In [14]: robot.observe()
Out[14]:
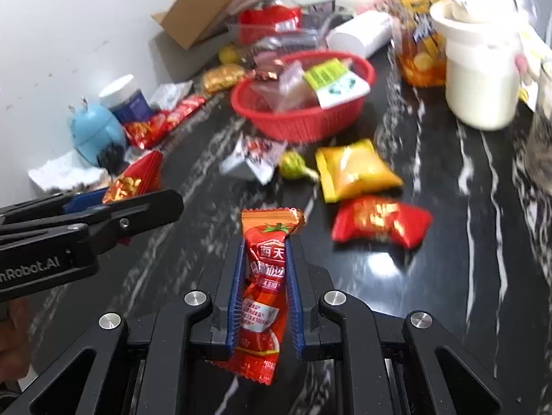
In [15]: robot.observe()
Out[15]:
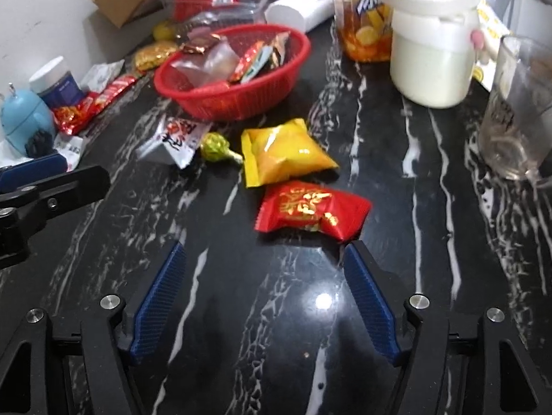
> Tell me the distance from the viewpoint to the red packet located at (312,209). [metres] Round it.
0.19
